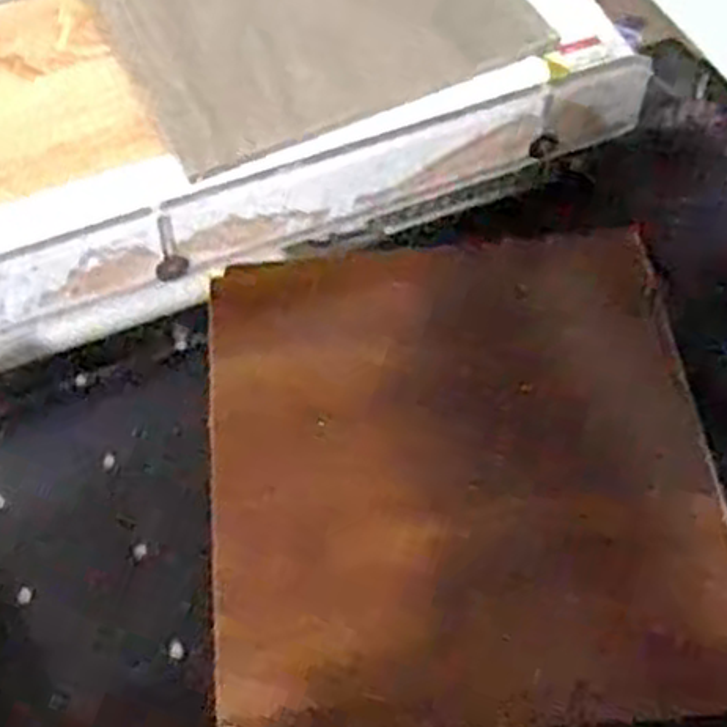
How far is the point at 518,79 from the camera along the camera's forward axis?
32.89 inches

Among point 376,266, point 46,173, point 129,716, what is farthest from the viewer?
point 376,266

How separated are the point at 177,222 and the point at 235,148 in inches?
2.58

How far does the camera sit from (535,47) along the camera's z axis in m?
0.853

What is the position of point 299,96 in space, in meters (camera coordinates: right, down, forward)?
(-0.046, -0.191, 0.814)

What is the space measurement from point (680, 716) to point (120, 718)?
34.5 cm

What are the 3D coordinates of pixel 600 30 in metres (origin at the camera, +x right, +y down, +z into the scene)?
(0.179, -0.253, 0.875)

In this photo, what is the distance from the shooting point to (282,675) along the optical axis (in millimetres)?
716

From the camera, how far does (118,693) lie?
2.373 ft

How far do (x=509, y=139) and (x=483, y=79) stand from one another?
5.1cm

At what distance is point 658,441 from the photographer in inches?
31.77

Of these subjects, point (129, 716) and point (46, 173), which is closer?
point (129, 716)

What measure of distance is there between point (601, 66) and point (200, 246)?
321 millimetres

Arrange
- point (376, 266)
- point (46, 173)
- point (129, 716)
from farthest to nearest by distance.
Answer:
1. point (376, 266)
2. point (46, 173)
3. point (129, 716)

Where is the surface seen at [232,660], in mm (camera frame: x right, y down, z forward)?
(-82, 183, 711)

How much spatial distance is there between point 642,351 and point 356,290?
221mm

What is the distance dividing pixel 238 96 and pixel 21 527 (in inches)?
13.32

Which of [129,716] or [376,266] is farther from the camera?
[376,266]

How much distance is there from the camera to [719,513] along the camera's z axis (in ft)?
2.526

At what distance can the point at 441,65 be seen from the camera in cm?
84.3

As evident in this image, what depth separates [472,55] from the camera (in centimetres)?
84.8

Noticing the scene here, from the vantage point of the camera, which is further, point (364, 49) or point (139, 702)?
point (364, 49)

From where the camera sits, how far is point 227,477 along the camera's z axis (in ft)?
2.586
